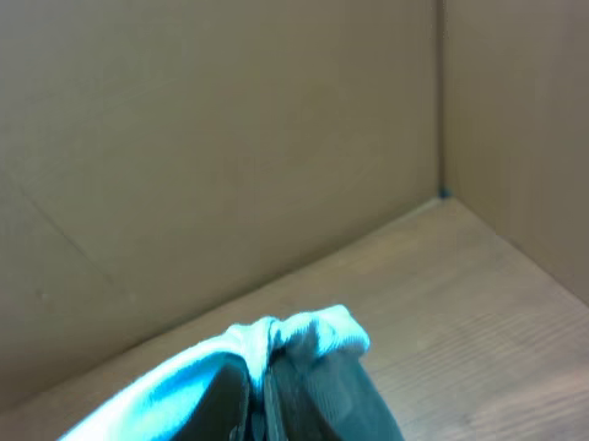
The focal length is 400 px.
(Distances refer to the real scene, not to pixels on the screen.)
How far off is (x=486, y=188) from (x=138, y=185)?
0.603 metres

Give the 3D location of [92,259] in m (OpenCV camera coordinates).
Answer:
(-0.332, 0.064, 0.624)

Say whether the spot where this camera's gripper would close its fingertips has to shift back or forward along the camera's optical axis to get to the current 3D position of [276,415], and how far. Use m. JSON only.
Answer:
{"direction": "back", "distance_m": 0.034}

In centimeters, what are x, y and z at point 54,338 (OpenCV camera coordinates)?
(-44.2, 21.8, 69.0)

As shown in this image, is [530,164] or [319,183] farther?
[319,183]

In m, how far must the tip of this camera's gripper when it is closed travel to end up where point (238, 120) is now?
0.533

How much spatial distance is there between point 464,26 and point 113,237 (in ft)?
2.028

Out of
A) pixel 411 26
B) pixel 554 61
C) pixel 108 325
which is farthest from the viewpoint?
pixel 108 325

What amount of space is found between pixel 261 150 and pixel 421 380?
43.6cm

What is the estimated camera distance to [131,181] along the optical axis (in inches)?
22.53

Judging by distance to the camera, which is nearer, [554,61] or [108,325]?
[554,61]

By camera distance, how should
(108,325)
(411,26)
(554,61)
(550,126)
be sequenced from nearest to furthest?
(554,61) < (550,126) < (411,26) < (108,325)

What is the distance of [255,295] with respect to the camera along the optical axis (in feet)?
2.704

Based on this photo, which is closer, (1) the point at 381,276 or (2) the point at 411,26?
(2) the point at 411,26

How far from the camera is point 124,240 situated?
63.1 centimetres

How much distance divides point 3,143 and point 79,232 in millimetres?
170

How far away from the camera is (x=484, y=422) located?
1.880 ft

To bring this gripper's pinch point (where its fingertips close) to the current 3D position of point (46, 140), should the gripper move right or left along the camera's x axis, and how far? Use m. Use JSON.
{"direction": "left", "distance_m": 0.313}

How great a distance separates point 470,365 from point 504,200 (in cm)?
28.7

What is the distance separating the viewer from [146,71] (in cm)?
49.1

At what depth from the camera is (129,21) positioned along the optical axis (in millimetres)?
449

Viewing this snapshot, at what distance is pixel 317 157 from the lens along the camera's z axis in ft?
2.289

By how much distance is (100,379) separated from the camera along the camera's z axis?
2.512 ft

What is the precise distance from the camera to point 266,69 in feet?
1.836

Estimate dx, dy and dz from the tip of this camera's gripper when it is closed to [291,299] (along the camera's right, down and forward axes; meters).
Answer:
(0.001, 0.123, 0.701)

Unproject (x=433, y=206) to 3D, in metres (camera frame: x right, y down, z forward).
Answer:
(0.293, -0.030, 0.876)

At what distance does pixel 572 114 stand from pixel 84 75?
60.2 cm
